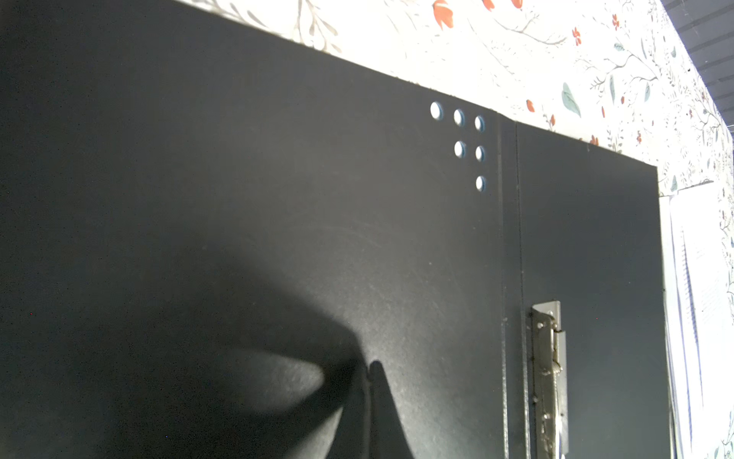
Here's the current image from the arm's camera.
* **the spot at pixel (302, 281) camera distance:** 9.0 cm
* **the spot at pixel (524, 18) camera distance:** 16.6 cm
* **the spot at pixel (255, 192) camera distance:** 8.3 cm
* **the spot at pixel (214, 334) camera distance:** 7.6 cm
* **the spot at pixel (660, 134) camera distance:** 29.6 cm
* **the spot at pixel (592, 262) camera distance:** 19.3 cm
